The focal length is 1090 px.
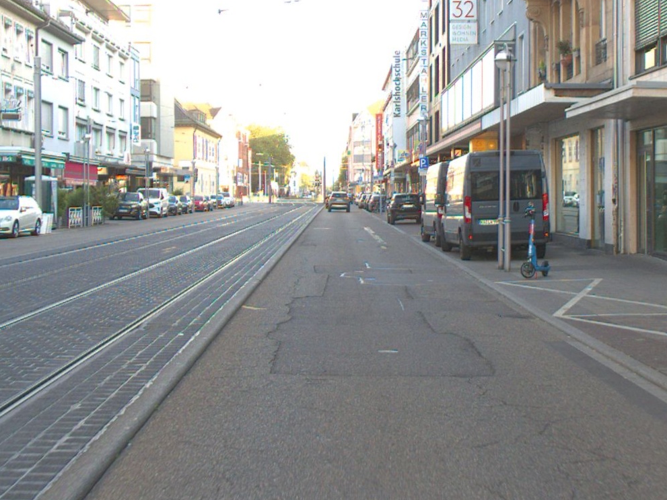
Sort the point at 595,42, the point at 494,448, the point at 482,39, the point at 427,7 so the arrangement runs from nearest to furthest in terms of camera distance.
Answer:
the point at 494,448 < the point at 595,42 < the point at 482,39 < the point at 427,7

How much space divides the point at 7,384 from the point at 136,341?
2.43m

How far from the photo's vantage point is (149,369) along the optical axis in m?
9.16

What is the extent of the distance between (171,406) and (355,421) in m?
1.43

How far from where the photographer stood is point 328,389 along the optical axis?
862cm

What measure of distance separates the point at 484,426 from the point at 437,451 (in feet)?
3.01

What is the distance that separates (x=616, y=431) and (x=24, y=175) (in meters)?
52.9

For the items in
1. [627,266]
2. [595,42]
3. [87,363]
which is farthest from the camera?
[595,42]

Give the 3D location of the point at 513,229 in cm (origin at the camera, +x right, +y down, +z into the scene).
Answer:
(423, -46, 2535)

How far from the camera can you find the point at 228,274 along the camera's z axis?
19.3 m

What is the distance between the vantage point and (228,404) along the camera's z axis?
8.11 m

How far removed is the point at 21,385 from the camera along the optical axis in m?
8.38

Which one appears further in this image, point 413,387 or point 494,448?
point 413,387

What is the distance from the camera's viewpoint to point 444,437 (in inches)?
274

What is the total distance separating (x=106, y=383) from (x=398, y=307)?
7041mm

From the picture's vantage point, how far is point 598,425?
740cm

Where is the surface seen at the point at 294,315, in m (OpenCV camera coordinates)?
(-0.49, 0.80, 13.86)

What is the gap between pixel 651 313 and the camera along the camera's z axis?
14.2 meters

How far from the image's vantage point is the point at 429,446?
6.85 metres

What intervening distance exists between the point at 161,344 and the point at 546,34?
2639 centimetres

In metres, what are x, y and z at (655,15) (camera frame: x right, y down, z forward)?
(7.13, -4.96, 23.62)

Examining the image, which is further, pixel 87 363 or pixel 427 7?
pixel 427 7
